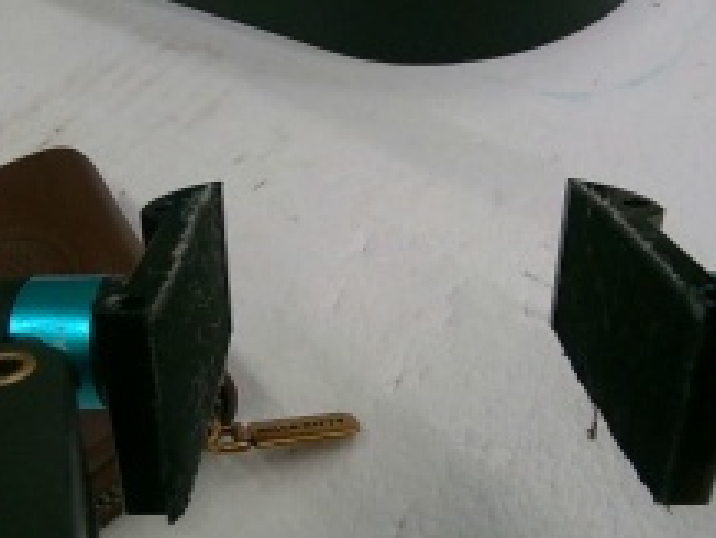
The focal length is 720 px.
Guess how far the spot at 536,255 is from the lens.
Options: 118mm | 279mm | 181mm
181mm
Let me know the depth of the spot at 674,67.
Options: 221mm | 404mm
221mm
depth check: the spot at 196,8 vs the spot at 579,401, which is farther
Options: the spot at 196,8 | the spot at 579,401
the spot at 196,8
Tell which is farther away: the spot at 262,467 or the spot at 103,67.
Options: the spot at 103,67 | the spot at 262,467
the spot at 103,67
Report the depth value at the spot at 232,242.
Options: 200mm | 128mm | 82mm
200mm
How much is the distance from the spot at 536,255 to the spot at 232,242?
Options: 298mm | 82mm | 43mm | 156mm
82mm
